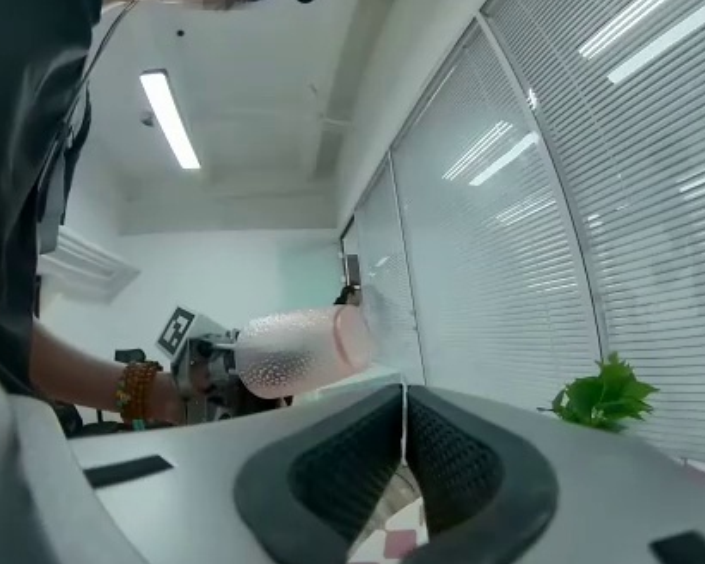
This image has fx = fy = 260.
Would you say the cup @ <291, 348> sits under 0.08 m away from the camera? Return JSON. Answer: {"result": false}
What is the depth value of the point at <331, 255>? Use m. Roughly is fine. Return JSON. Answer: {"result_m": 3.62}
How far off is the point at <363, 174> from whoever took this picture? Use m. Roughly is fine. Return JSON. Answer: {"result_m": 2.38}
